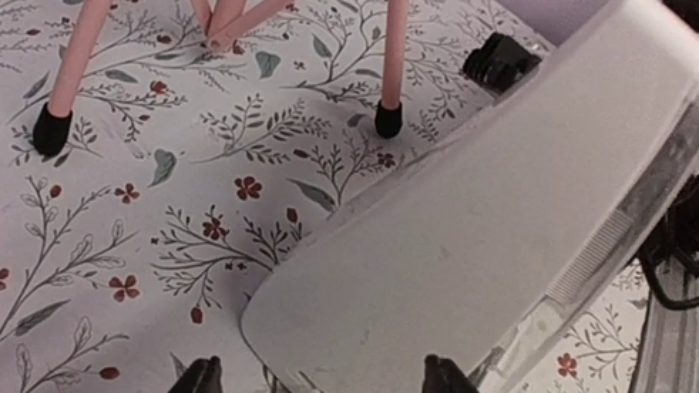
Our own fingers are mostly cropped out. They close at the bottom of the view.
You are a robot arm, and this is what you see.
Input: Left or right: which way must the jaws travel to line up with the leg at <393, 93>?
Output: right
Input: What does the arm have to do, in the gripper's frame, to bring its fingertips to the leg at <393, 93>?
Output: right 4.7 centimeters / down 2.6 centimeters / forward 24.2 centimeters
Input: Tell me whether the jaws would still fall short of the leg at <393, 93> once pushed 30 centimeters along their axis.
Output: no
